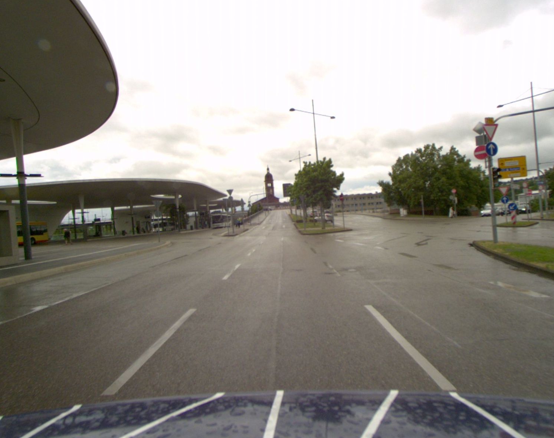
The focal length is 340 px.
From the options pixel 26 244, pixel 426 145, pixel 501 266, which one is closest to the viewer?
pixel 501 266

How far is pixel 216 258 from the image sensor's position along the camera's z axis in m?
15.2

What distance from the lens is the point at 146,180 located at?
45.3 metres

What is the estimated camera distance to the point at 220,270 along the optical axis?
454 inches

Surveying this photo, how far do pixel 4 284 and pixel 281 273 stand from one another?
779cm

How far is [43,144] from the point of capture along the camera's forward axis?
74.2 ft

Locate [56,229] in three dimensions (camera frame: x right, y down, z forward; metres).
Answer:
(-47.09, 2.40, 72.66)

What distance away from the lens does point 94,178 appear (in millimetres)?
42873

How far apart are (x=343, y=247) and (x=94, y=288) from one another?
39.8 ft

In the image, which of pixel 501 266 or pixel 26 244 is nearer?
pixel 501 266

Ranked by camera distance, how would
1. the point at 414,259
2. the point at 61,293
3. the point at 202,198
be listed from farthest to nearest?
the point at 202,198, the point at 414,259, the point at 61,293

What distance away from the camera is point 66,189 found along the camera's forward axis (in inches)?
1736

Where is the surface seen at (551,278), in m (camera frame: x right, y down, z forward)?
(6.14, 1.34, 7.49)

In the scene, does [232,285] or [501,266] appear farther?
[501,266]

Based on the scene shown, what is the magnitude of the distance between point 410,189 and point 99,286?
184 ft

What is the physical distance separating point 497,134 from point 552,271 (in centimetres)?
745

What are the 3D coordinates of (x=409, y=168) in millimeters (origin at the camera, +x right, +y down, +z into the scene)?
(23449, -8848, 59493)

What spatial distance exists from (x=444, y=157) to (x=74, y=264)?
54488mm

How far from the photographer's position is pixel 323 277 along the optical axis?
30.8ft

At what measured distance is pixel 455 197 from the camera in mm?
53245

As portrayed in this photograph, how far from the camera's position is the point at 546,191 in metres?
32.8

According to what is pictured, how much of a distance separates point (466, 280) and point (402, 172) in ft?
182

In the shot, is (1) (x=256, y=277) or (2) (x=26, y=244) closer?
(1) (x=256, y=277)
